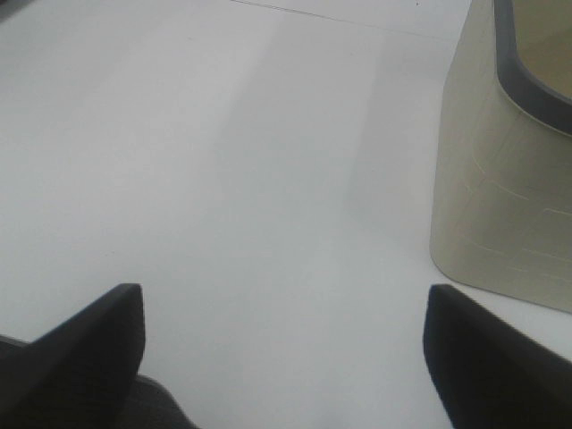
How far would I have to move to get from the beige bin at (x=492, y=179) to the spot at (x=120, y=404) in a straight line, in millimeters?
278
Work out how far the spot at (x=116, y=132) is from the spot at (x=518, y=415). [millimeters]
490
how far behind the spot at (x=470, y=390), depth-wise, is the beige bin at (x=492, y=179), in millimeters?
211
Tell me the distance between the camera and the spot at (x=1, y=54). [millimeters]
577
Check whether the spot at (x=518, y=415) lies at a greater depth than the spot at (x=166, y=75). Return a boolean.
False
